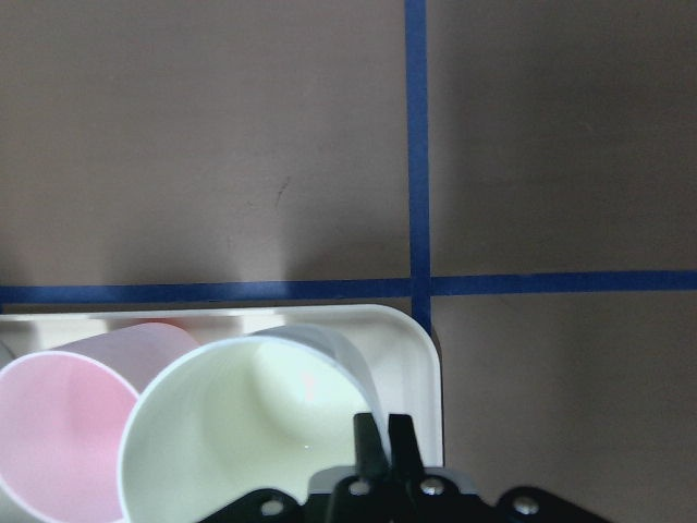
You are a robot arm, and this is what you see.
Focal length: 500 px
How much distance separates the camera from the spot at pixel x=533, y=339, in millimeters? Roughly 256 millimeters from the viewpoint.
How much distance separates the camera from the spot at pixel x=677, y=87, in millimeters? Roughly 231 millimeters from the viewpoint.
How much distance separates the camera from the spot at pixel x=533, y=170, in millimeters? Roughly 243 millimeters from the viewpoint.
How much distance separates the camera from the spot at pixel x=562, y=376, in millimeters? Roughly 258 millimeters from the viewpoint.
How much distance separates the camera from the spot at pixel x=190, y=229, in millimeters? Roughly 265 millimeters from the viewpoint.
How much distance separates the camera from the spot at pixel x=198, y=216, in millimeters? Roughly 263 millimeters from the viewpoint.
